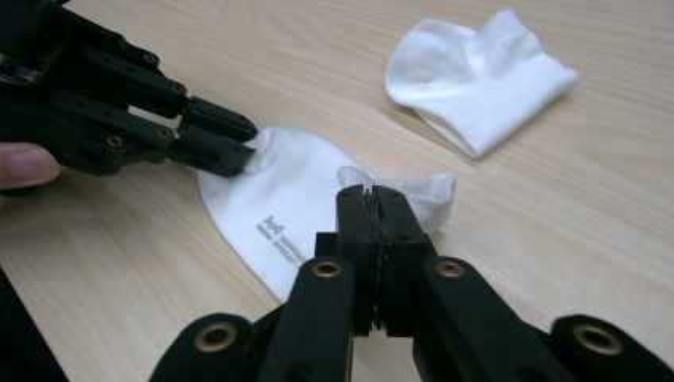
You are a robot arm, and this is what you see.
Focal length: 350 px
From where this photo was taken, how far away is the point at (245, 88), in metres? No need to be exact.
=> 0.25 m from the camera.
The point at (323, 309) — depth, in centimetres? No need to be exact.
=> Roughly 6 cm from the viewpoint.
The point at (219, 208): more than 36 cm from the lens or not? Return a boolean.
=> false
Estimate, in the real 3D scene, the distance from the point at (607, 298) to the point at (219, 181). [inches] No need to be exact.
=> Roughly 8 in in a straight line.
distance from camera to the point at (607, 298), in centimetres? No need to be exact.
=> Close to 14 cm.
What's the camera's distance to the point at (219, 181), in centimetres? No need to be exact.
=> 20 cm.
